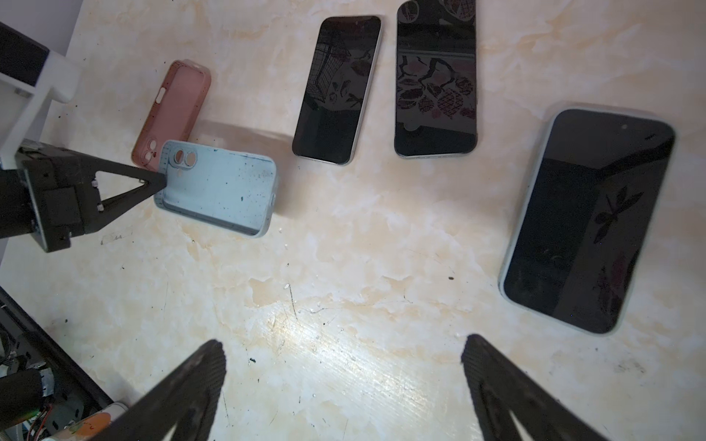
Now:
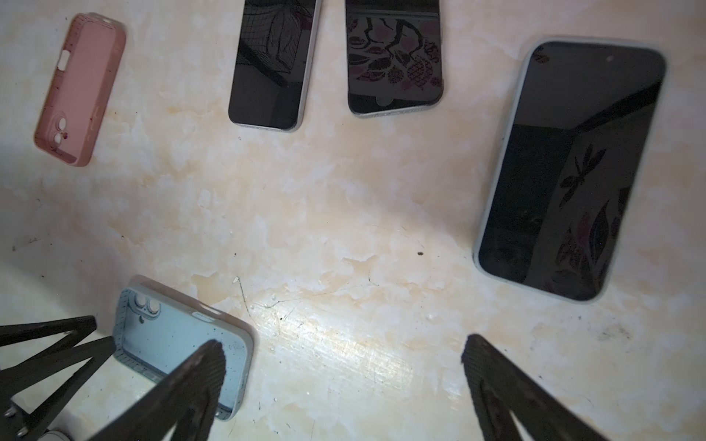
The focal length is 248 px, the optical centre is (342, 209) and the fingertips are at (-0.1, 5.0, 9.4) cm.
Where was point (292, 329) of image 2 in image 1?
[333, 333]
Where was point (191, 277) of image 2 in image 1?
[249, 280]
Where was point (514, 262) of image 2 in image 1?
[536, 293]
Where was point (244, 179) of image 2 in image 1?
[300, 202]
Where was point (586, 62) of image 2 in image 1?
[603, 127]
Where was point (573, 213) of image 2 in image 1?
[607, 252]
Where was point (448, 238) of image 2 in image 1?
[477, 267]
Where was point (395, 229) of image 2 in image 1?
[430, 255]
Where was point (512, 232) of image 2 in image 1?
[535, 266]
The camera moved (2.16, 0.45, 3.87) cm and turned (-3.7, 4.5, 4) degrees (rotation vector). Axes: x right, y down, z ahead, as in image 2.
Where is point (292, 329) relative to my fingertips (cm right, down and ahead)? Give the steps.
Same point in image 1: (333, 333)
Lens distortion: small
With the camera's turn undone = (333, 333) rotated by (3.7, -4.5, -4) degrees = (322, 315)
Shift in x = 322 − 292 = 30 px
Pixels from centre = 322 − 342 = -20 px
Depth = (focal length × move right − pixels from centre × move ahead) ÷ shift = (248 × 2.16 − (-20) × 3.87) ÷ 30 = (535.68 − (-77.4)) ÷ 30 = 613.08 ÷ 30 = 20.4 cm
Right of the camera ≈ -4.2 cm
Down from the camera ≈ 9.3 cm
From the fingertips = (right, down, depth) − fingertips = (-4.2, 9.3, 20.4) − (-0.1, 5.0, 9.4) = (-4.1, 4.3, 11.0) cm
Between the fingers? no
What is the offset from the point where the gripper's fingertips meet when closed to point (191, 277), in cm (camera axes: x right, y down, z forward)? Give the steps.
Same point in image 1: (249, 280)
Lens distortion: small
With the camera's turn undone = (249, 280) rotated by (3.7, -4.5, -4) degrees = (233, 272)
Shift in x = 233 − 191 = 42 px
Pixels from centre = 233 − 342 = -109 px
Depth = (focal length × move right − pixels from centre × move ahead) ÷ shift = (248 × 2.16 − (-109) × 3.87) ÷ 42 = (535.68 − (-421.83)) ÷ 42 = 957.51 ÷ 42 = 22.8 cm
Right of the camera ≈ -13.9 cm
Down from the camera ≈ 5.9 cm
From the fingertips = (right, down, depth) − fingertips = (-13.9, 5.9, 22.8) − (-0.1, 5.0, 9.4) = (-13.8, 0.9, 13.4) cm
Between the fingers? no
